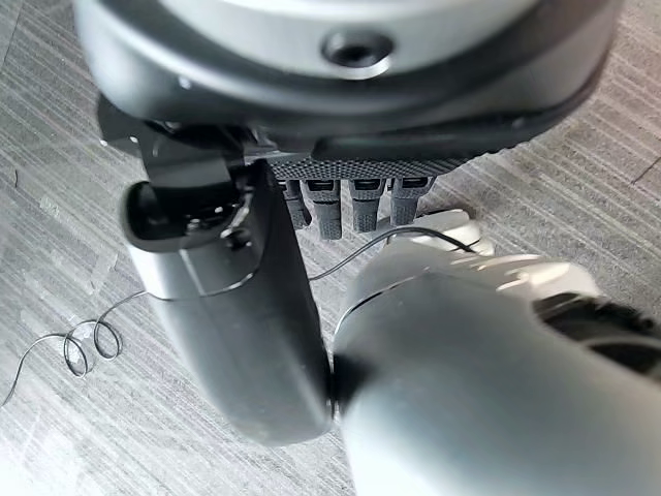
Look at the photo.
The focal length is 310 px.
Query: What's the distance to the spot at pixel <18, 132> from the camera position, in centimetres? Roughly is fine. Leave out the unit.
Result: 74
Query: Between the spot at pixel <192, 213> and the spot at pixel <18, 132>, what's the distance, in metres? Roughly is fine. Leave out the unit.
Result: 1.03
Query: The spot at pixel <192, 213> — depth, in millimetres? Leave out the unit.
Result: 60
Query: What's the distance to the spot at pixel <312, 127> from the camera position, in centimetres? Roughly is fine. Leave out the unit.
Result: 5
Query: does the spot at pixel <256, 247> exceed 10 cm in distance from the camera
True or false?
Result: False
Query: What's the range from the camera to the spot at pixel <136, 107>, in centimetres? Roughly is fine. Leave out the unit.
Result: 5
